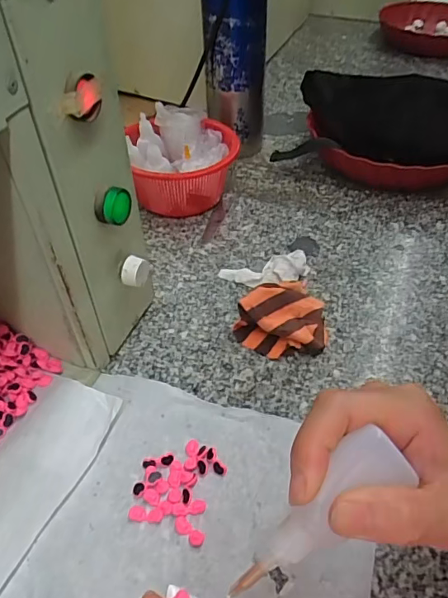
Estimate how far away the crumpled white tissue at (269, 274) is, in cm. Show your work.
Opposite edges: (220, 278), (307, 258)
True size ≈ 9.5 cm
Size in pixels = √((307 - 220)² + (278 - 258)²) = 89 px
Focal length ≈ 490 px
Distance from the camera = focal length · true size / size in pixels = 490 · 9.5 / 89 = 52.3 cm
